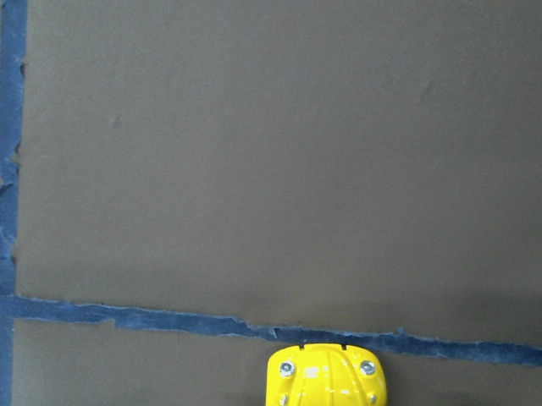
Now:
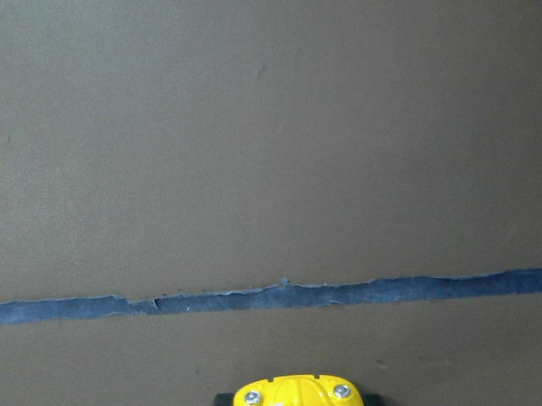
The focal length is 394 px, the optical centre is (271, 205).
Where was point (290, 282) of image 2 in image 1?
[405, 332]
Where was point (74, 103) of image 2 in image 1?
[198, 90]
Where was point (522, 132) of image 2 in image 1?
out of view
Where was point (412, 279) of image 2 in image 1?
[515, 346]
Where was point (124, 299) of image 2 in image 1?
[244, 323]
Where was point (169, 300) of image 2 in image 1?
[288, 331]
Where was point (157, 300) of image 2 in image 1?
[276, 329]
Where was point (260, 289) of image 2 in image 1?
[376, 334]
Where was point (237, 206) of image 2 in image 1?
[369, 250]
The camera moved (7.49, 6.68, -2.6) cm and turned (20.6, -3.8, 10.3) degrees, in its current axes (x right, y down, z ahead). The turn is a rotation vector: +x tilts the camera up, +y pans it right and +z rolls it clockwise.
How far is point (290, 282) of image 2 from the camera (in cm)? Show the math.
Match in image 1: (405, 332)
Lens distortion: small
Corrected for the turn = (405, 332) rotated by (-20.6, 3.8, -10.3) degrees = (506, 486)
Shift in x = 506 − 290 = 216 px
Pixels from centre = 506 − 271 = 235 px
Depth = (focal length × move right − pixels from centre × move ahead) ÷ shift = (394 × 7.49 − 235 × (-2.6)) ÷ 216 = (2951.06 − (-611)) ÷ 216 = 3562.06 ÷ 216 = 16.5 cm
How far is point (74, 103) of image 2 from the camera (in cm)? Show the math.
Match in image 1: (198, 90)
Lens distortion: small
Corrected for the turn = (198, 90) rotated by (-20.6, 3.8, -10.3) degrees = (221, 246)
Shift in x = 221 − 74 = 147 px
Pixels from centre = 221 − 271 = -50 px
Depth = (focal length × move right − pixels from centre × move ahead) ÷ shift = (394 × 7.49 − (-50) × (-2.6)) ÷ 147 = (2951.06 − 130) ÷ 147 = 2821.06 ÷ 147 = 19.2 cm
